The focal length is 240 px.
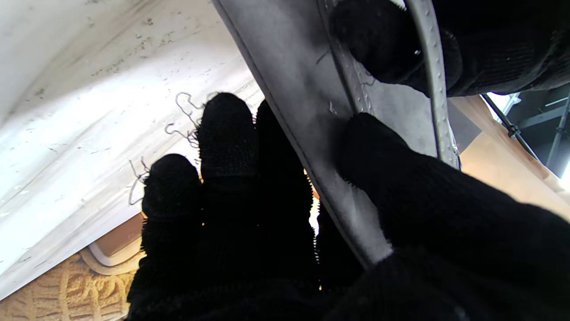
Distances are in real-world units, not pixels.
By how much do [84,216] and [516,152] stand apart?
1.26 metres

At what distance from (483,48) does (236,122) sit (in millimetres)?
100

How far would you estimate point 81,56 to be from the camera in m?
0.12

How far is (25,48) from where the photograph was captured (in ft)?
0.33

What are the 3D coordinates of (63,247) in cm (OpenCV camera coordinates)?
(-32.3, 12.7, 35.2)

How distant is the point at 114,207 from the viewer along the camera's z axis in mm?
352

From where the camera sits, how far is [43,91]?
0.402 feet

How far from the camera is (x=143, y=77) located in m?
0.16

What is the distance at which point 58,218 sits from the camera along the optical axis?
259mm

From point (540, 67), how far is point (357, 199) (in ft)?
0.30

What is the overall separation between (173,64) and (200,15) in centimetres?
4.1

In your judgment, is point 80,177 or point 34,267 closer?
point 80,177

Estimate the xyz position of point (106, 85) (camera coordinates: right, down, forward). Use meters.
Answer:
(-0.107, -0.046, 0.147)

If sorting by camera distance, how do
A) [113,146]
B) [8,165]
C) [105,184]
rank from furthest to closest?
[105,184]
[113,146]
[8,165]

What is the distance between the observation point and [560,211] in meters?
0.84

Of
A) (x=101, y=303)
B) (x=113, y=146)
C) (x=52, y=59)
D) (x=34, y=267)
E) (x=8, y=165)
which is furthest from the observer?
(x=101, y=303)

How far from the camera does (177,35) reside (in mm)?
150

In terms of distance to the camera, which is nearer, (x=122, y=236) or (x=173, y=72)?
(x=173, y=72)

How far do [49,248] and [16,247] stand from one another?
0.224ft

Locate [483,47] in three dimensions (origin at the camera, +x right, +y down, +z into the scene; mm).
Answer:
(79, -44, 94)

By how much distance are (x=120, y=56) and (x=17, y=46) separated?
0.144 feet

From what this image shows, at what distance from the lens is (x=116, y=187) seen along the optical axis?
0.29 meters

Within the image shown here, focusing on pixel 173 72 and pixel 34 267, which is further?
pixel 34 267
